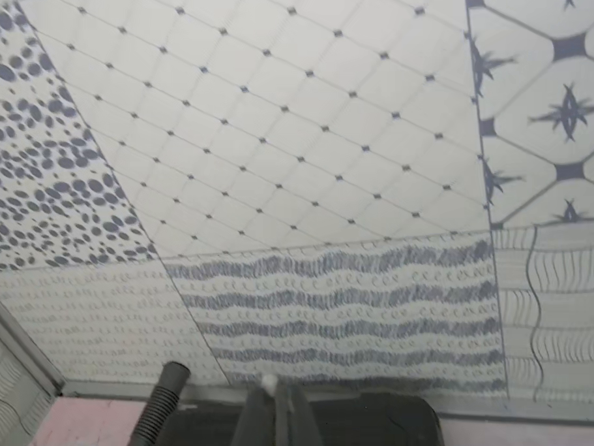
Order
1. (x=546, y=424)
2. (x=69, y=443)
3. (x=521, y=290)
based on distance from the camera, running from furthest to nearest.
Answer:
(x=69, y=443), (x=546, y=424), (x=521, y=290)

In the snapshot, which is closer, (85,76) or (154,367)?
(85,76)

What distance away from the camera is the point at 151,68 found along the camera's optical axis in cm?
42.1

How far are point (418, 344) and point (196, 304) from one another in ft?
1.003

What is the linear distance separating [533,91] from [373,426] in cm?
38.6

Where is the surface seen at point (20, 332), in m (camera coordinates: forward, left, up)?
(0.806, 0.512, -0.184)

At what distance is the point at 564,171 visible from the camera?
412mm

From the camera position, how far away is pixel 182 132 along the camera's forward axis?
1.519 ft

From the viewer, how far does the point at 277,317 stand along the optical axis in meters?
0.621

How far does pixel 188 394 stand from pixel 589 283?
603 millimetres

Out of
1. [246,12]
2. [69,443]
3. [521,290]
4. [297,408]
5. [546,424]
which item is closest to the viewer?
[297,408]

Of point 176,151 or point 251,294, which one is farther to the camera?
point 251,294

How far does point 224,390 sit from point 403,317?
0.353m

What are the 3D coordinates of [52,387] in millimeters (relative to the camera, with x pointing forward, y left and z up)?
(875, 483, -295)

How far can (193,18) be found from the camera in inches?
14.99

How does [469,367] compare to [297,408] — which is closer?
[297,408]

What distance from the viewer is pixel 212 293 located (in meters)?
0.622

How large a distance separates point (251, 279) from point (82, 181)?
0.809ft

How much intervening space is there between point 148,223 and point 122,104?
6.35 inches

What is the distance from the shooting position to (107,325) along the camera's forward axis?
73.4 cm

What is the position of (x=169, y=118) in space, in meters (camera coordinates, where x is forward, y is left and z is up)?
(0.455, 0.139, 0.106)

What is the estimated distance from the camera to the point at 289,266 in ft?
1.822

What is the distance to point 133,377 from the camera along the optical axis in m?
0.818
